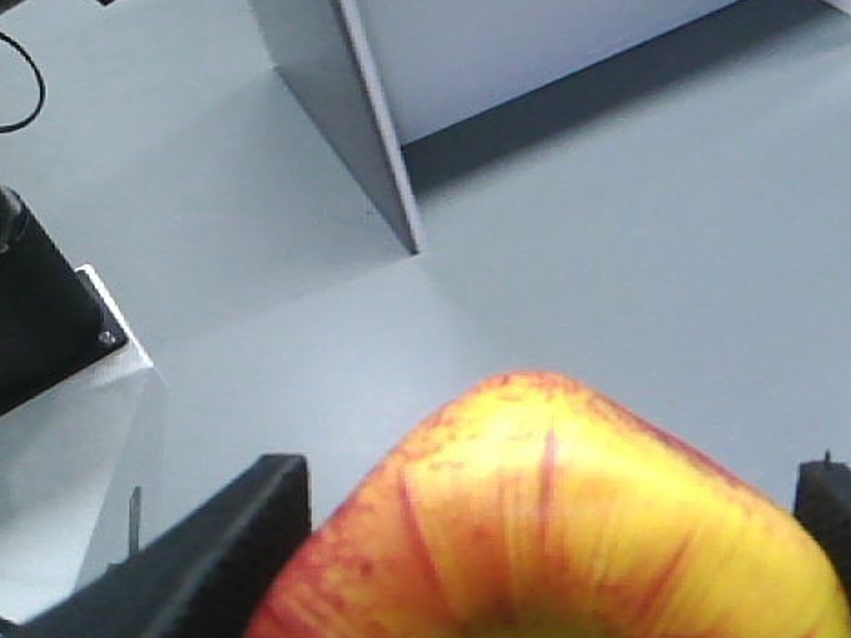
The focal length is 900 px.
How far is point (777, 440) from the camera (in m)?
1.35
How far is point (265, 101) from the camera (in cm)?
208.7
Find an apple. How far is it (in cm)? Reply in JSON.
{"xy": [545, 582], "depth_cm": 8.9}
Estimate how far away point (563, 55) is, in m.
2.00
